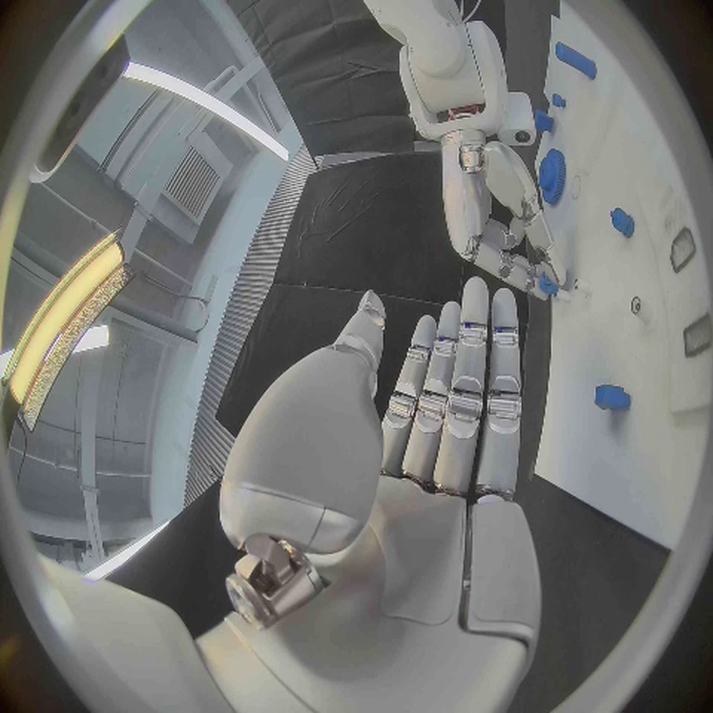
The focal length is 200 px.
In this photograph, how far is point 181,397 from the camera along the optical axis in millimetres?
1345

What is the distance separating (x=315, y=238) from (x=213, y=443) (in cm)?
126.4

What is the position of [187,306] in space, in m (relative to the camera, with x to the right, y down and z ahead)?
(-1.717, -0.412, 1.540)

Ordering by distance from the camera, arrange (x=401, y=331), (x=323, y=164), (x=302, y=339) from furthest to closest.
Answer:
1. (x=323, y=164)
2. (x=302, y=339)
3. (x=401, y=331)

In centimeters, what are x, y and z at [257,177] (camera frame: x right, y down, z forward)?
(-103.8, -146.5, 156.4)

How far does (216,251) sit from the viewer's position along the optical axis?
4.968 feet

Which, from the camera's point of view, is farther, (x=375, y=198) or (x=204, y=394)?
(x=204, y=394)

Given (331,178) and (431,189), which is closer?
(431,189)

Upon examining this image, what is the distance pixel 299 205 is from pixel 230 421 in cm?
118.2

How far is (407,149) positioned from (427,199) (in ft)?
1.409

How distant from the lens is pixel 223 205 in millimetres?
1621

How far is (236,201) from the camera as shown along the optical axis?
61.78 inches

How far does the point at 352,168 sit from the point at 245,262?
38.25 inches

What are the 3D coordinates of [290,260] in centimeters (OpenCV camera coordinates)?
(-42.4, -47.4, 111.9)

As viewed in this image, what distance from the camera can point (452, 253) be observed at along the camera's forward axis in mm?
722

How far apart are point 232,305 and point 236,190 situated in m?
1.189

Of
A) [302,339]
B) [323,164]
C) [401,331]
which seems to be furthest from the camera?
[323,164]

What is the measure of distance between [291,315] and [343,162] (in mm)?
905

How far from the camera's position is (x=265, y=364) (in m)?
1.012

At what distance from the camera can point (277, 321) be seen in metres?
1.052

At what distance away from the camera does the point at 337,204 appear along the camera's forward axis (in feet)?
3.376

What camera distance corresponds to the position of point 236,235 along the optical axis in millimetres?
1460

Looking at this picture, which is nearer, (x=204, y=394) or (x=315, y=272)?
(x=315, y=272)
